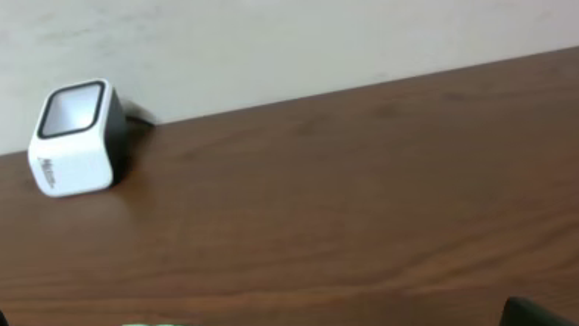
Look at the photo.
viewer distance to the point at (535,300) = 0.296 m
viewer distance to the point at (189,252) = 0.388 m
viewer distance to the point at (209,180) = 0.482 m
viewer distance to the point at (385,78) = 0.607 m
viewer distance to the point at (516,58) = 0.602 m
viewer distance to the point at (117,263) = 0.392 m
